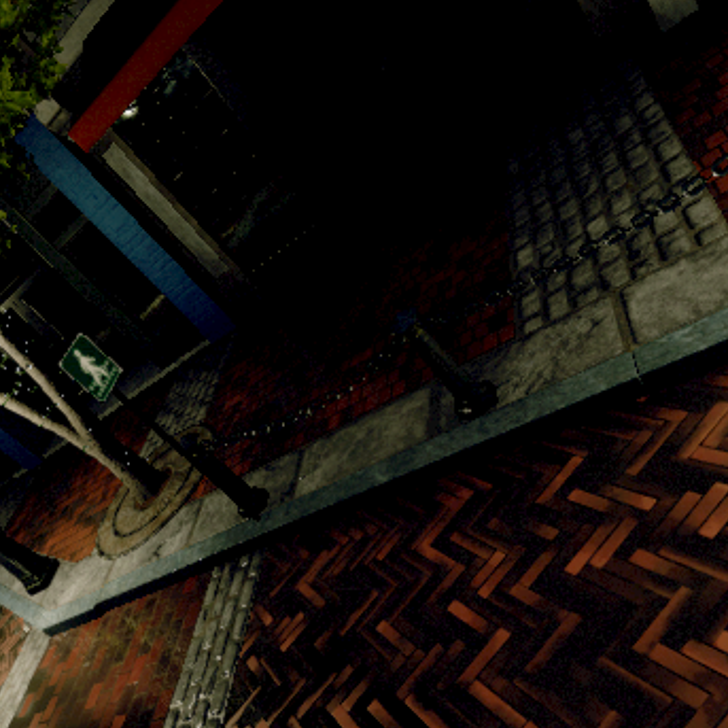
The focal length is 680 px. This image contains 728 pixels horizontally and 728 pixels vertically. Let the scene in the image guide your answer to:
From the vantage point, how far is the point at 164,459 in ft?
24.7

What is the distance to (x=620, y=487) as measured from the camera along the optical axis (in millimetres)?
3655

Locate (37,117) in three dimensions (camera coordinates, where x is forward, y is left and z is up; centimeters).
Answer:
(780, 379, 278)

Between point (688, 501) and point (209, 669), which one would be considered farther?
point (209, 669)

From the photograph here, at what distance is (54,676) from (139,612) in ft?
3.91

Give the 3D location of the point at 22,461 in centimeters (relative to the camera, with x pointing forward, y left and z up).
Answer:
(1138, 623, -177)

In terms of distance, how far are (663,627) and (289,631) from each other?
2.27 metres

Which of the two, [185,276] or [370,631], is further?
[185,276]

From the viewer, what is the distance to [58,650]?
6063mm

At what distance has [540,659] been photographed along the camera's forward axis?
10.3 ft

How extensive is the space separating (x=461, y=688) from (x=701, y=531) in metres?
1.28

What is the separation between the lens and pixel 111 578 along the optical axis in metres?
6.18

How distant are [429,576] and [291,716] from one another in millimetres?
1157

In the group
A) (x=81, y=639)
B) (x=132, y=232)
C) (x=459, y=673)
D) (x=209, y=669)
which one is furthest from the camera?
(x=132, y=232)

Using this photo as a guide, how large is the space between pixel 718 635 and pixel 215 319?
750 cm

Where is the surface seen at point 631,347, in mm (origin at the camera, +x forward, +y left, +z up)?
(4184, -1444, 42)

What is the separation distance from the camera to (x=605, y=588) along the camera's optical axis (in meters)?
3.24

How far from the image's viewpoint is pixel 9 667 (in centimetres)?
650

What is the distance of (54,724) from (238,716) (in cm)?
239

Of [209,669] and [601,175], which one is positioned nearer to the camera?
[209,669]

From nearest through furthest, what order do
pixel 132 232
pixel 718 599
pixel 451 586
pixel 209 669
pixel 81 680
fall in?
pixel 718 599 → pixel 451 586 → pixel 209 669 → pixel 81 680 → pixel 132 232

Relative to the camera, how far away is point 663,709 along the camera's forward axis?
2694 millimetres

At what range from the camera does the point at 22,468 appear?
38.6 feet
